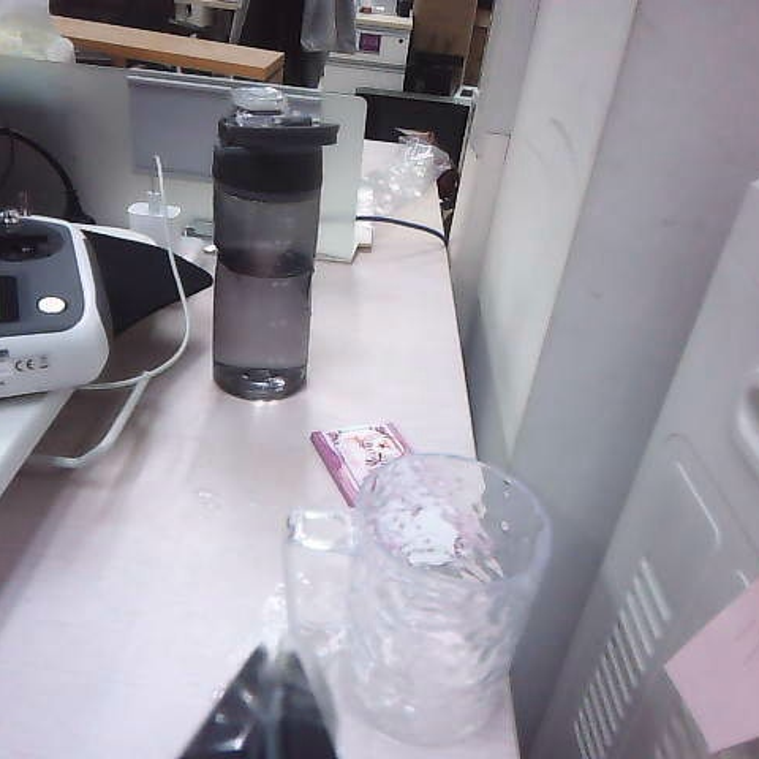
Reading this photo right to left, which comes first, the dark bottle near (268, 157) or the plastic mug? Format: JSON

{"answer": "the plastic mug"}

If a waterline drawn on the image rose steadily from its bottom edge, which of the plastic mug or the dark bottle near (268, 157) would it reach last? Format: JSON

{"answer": "the dark bottle"}

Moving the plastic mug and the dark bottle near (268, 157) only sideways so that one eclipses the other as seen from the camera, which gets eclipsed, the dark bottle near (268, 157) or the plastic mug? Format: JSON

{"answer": "the dark bottle"}

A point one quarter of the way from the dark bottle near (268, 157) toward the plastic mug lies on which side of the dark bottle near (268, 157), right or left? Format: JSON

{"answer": "right"}

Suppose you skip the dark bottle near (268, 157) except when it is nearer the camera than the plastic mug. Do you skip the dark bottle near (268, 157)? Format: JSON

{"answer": "yes"}

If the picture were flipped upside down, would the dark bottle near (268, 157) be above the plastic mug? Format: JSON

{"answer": "no"}

